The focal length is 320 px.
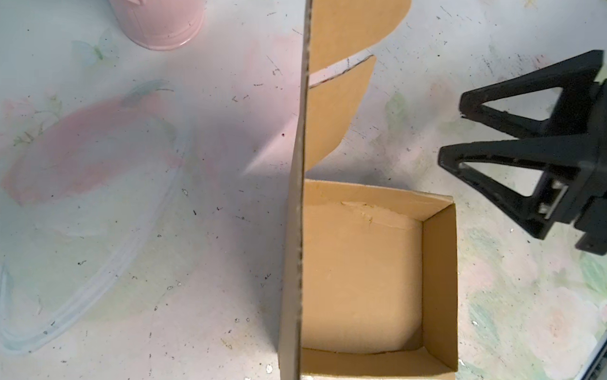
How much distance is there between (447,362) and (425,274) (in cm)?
8.0

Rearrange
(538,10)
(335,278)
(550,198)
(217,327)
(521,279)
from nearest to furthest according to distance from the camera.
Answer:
(550,198)
(217,327)
(335,278)
(521,279)
(538,10)

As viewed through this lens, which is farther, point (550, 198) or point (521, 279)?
point (521, 279)

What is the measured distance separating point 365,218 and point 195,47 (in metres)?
0.26

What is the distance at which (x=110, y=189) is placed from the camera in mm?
312

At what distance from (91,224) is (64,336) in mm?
98

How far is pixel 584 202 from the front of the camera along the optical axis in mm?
181

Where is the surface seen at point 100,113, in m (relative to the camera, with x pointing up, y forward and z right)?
(0.073, 0.327, -0.210)

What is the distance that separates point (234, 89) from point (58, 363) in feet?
0.99

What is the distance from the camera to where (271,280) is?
1.042 feet

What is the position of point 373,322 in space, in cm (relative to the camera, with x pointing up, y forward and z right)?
(-12.9, 32.5, 7.2)

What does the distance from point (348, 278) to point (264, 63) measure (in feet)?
0.79

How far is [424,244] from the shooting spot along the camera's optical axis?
349 millimetres

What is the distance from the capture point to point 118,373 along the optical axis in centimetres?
27.7

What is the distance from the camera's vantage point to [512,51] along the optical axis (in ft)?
1.44

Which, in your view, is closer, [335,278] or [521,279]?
[335,278]

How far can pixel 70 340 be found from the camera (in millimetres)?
276

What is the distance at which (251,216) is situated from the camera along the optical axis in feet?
1.08

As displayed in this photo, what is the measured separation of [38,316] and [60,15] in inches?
11.38

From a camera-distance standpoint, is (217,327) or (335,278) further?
(335,278)

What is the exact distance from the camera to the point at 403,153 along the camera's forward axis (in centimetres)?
37.6

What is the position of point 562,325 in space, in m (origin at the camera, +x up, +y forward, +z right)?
(-0.145, 0.364, 0.295)

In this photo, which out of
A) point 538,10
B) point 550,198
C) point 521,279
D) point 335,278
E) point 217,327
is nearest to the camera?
point 550,198
